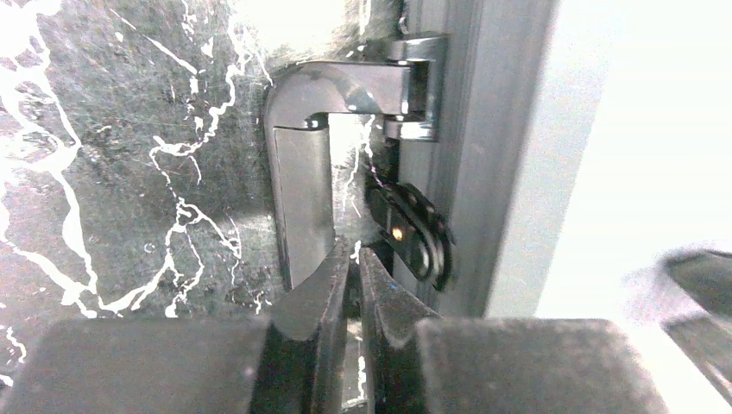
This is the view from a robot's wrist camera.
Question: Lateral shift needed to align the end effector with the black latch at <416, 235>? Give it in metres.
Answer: right by 0.025

